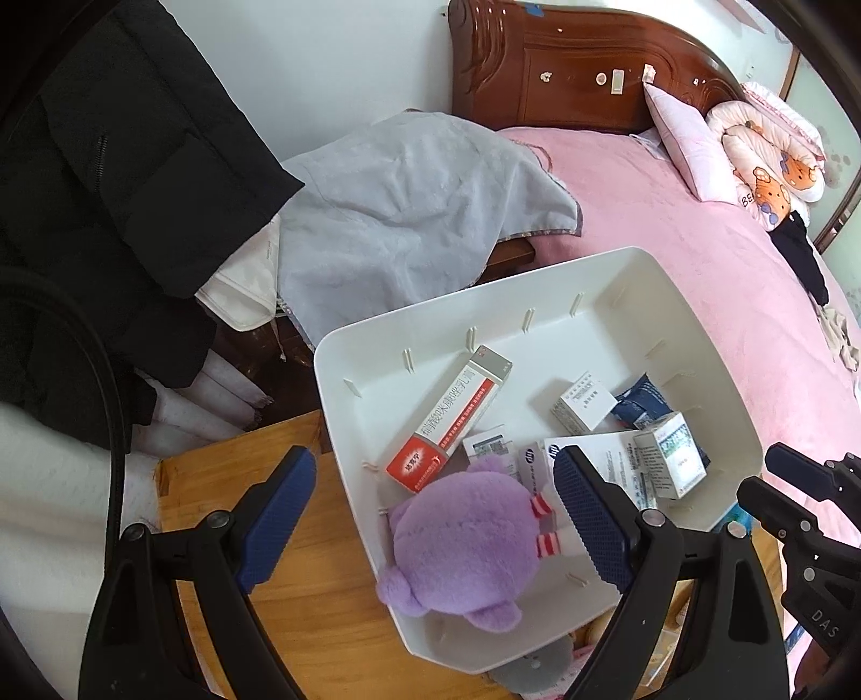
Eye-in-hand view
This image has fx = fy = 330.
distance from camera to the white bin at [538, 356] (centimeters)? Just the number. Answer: 29.6
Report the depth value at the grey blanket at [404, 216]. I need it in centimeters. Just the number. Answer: 47.0
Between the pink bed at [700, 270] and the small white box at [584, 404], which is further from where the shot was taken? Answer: pink bed
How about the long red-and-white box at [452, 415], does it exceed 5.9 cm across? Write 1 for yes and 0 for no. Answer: 0
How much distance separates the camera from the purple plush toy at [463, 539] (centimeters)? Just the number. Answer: 14.7
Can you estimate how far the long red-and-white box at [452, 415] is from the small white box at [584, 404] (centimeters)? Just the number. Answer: 10.7
